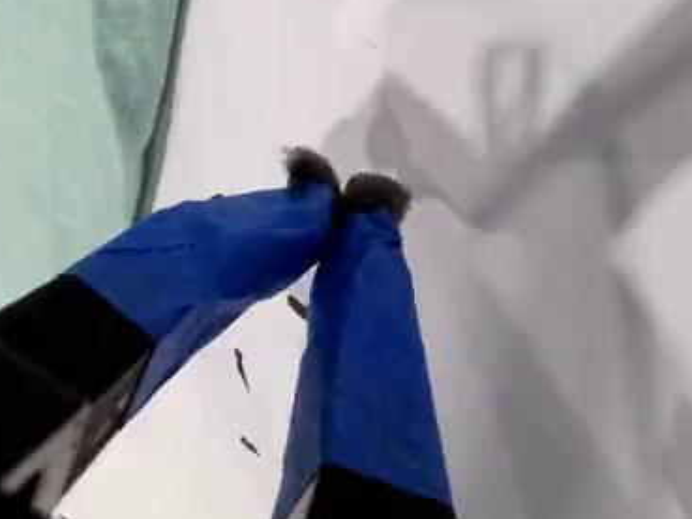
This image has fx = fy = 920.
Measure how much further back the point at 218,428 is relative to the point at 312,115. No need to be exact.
~5 cm.
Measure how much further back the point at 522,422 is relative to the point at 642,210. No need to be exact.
~3 cm.
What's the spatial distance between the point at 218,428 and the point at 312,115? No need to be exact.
~10 cm.
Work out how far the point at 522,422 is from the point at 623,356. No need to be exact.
~3 cm.
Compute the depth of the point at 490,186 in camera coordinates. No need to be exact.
~17 cm.
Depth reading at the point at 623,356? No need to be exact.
~17 cm.
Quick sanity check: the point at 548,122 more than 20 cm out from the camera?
No.
